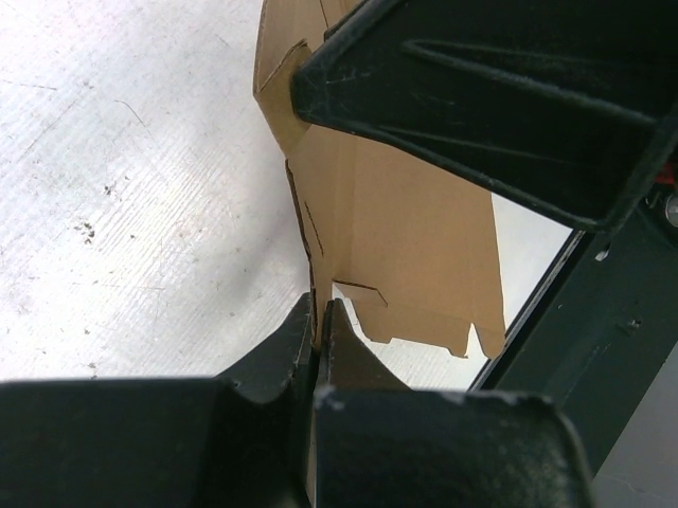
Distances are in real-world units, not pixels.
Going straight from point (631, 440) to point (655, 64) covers 40 centimeters.
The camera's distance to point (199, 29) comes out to 24 centimeters.
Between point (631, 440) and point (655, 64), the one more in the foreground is point (655, 64).
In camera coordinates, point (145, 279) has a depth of 24 centimeters.
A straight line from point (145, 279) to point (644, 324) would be 40 centimeters long.
